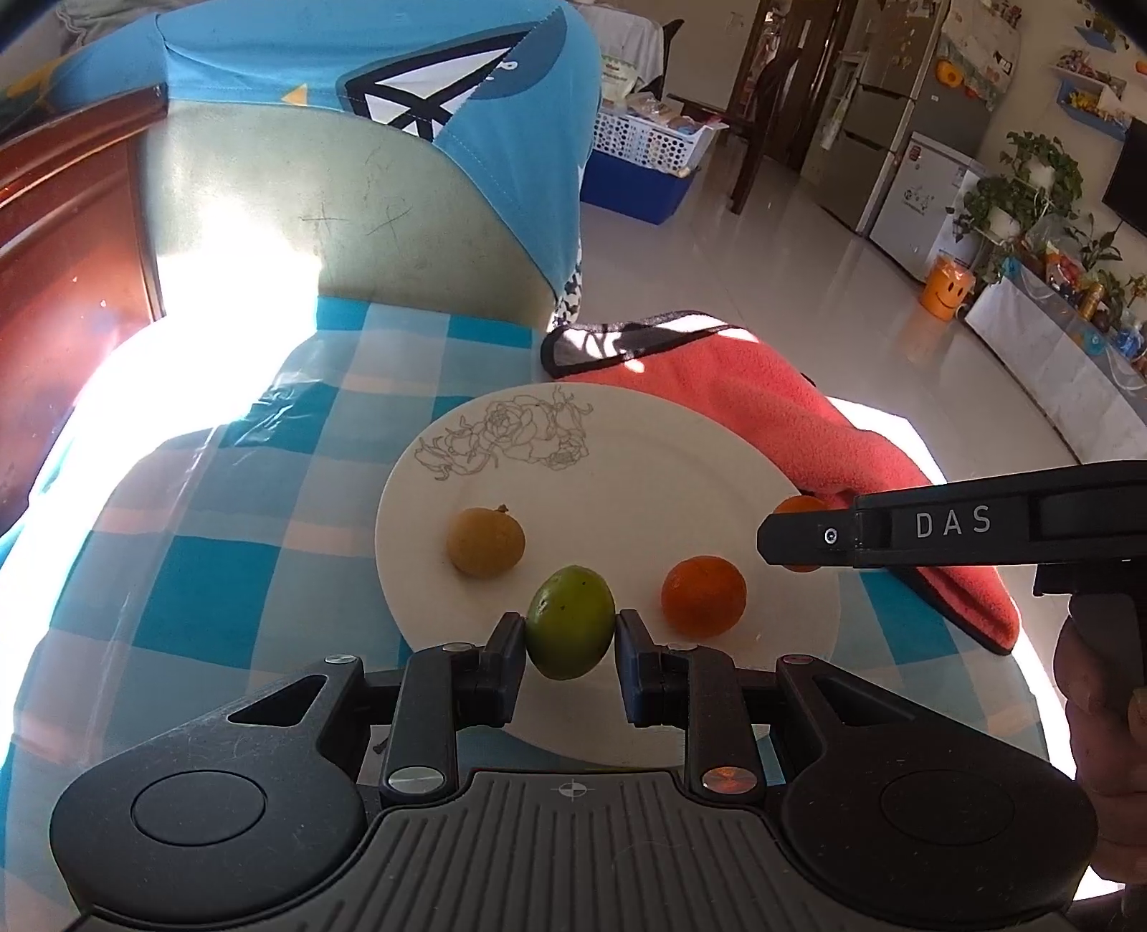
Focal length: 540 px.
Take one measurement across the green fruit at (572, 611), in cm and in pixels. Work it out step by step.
Actual size ≈ 3.4 cm
Edge pixels: (556, 679), (584, 567)
Size in pixels = √((584 - 556)² + (679 - 567)²) = 115 px
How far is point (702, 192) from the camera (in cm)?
210.2
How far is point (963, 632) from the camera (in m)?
0.247
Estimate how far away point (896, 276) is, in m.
2.103
